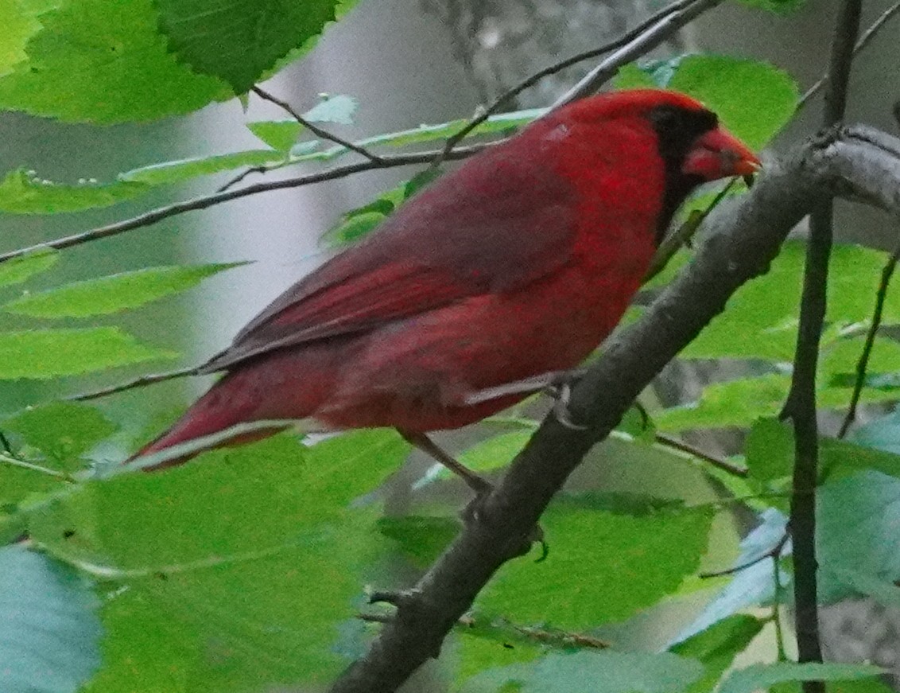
<question>Ignore everything else; how wide is the northern cardinal? Give it in centimetres. Digits only.</question>
<answer>6.8</answer>
<question>Hey, how wide's the bare twig @ <513, 631>? Give it in centimetres. Digits only.</question>
<answer>0.4</answer>
<question>Which is closer to where the photo was taken from, the northern cardinal or the bare twig @ <513, 631>?</question>
<answer>bare twig</answer>
